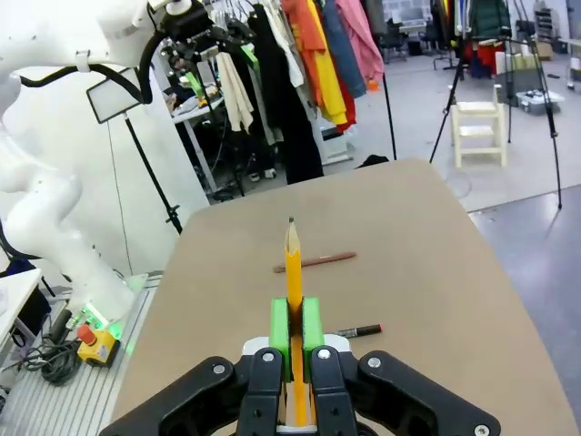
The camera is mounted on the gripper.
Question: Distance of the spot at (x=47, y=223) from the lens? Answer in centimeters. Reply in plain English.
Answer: The spot at (x=47, y=223) appears at a camera distance of 58.5 centimeters.

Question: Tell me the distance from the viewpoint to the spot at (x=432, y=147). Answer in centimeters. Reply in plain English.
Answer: Relative to the camera, the spot at (x=432, y=147) sits at a depth of 269.0 centimeters.

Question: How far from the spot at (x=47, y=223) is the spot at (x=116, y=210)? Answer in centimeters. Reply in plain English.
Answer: Measured point to point, the spot at (x=116, y=210) and the spot at (x=47, y=223) are 125.3 centimeters apart.

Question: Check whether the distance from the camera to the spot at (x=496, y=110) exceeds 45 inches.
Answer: Yes.

